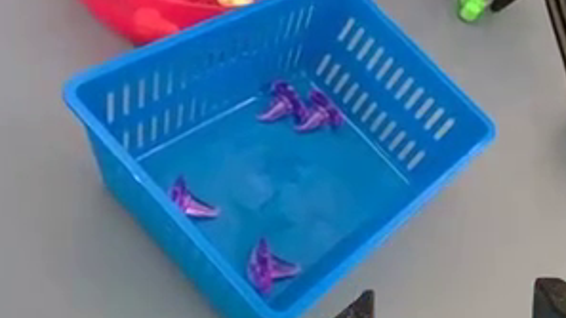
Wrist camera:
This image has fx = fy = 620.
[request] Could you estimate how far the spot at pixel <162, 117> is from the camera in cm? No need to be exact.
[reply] Roughly 28 centimetres from the viewpoint.
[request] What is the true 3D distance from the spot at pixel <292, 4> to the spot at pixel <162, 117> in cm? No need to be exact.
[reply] I'd say 8 centimetres.
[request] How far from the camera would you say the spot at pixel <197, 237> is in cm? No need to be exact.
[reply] 21 centimetres from the camera.
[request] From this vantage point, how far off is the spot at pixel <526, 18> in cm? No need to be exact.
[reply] It's roughly 46 centimetres from the lens.
